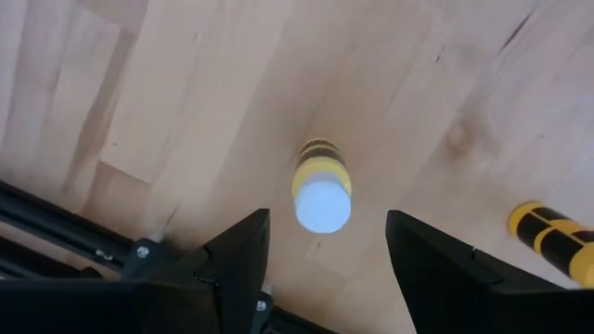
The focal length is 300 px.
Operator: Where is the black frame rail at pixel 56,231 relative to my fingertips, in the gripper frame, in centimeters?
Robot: 21.6 centimeters left, 7.9 centimeters down and 12.0 centimeters forward
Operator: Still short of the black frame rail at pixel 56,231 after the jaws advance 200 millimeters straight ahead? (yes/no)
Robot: no
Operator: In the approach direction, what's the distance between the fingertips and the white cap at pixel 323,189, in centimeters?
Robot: 3.5 centimeters
